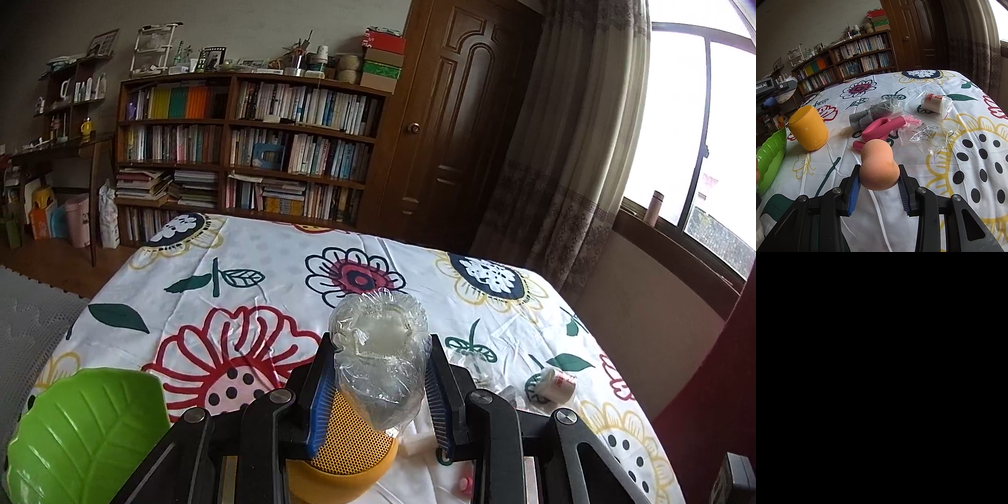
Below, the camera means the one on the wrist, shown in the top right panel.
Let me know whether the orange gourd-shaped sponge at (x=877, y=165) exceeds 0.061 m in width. no
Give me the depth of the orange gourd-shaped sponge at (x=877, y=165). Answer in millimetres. It's 99 mm away.
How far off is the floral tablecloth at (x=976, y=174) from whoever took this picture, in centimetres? 12.0 cm.
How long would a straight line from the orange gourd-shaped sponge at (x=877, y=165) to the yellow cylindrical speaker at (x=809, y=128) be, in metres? About 0.166 m.
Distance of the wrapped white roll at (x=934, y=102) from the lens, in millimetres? 208 mm from the camera.
